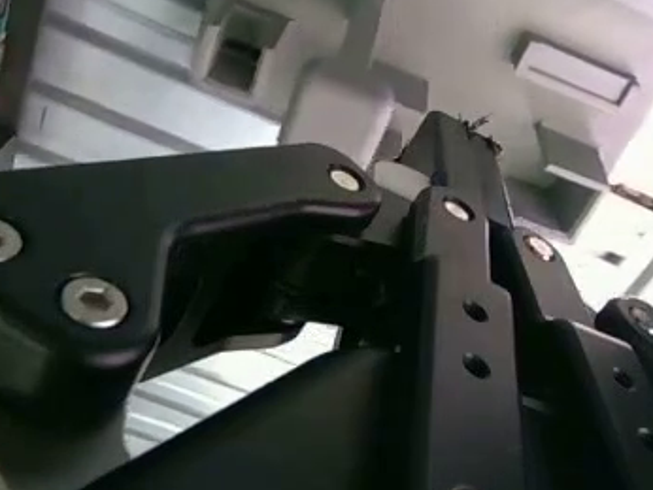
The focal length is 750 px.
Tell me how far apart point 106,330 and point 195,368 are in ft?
1.423

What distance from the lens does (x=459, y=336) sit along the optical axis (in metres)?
0.086

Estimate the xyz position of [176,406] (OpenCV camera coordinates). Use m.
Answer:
(-0.099, 0.107, 0.519)

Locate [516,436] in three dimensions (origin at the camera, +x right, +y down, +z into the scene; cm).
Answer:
(1.9, 1.9, 7.5)

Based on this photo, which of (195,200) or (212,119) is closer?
(195,200)

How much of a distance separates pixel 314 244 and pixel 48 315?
4.5 cm

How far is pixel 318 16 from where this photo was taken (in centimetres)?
34.4

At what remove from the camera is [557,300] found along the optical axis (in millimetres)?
110

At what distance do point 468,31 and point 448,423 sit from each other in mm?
295

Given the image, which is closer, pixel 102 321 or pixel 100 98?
pixel 102 321

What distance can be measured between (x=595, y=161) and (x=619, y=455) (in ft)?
0.975

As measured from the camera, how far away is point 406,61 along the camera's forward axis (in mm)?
350

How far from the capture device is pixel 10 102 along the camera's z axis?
0.379 m

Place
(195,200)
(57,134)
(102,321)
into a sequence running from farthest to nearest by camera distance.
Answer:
(57,134)
(195,200)
(102,321)

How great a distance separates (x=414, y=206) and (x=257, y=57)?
0.242m

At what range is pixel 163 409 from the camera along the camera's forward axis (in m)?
0.523

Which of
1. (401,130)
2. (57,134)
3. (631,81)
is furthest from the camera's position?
(57,134)

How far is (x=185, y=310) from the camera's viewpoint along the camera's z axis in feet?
0.330

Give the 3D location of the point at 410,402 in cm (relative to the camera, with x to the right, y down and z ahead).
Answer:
(0.9, 1.6, 7.6)

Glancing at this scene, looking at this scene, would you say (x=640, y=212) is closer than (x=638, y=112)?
No

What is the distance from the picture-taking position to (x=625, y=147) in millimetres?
365

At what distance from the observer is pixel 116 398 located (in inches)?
2.93

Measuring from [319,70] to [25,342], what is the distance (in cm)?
16.3
